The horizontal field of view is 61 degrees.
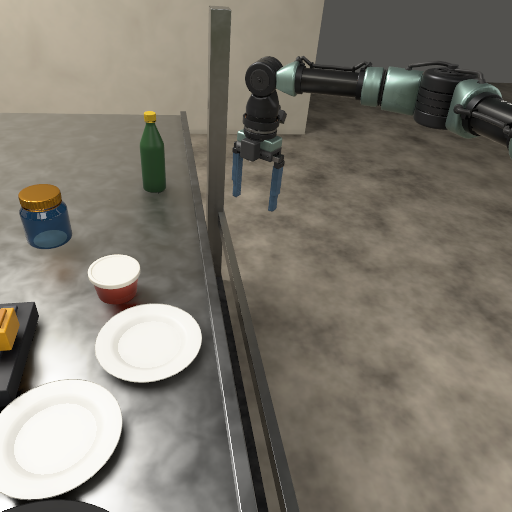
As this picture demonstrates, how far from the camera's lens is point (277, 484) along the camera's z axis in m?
1.02

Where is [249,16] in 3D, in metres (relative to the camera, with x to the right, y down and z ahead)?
(-0.050, -1.858, 3.381)

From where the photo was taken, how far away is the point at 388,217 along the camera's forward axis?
293.3 centimetres

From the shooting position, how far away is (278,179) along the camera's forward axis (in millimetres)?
852

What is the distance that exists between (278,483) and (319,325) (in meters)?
1.10

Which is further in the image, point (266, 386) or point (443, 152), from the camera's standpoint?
point (443, 152)

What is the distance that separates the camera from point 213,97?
5.337ft

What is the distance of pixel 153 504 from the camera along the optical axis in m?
0.52

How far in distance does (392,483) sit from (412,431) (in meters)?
0.24

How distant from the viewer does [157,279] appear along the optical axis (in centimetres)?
85.7

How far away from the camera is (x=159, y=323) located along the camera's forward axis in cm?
75.6

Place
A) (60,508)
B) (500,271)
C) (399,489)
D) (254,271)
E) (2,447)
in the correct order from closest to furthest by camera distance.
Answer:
(60,508), (2,447), (399,489), (254,271), (500,271)

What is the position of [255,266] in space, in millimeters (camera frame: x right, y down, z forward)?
(-3, 58, 2387)

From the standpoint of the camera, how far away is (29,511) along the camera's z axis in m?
0.49

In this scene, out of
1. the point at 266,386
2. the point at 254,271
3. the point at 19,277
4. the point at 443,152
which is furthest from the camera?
the point at 443,152

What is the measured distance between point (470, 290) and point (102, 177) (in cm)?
201.5

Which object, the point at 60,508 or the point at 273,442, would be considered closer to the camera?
the point at 60,508

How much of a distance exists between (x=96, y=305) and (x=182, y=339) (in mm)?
182

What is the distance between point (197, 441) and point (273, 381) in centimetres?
122.5

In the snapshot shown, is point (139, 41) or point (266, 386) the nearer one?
point (266, 386)

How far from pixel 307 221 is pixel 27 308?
2.23 meters

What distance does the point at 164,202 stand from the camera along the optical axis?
1098mm

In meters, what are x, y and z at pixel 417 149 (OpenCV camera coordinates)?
(1.473, -0.971, 3.974)
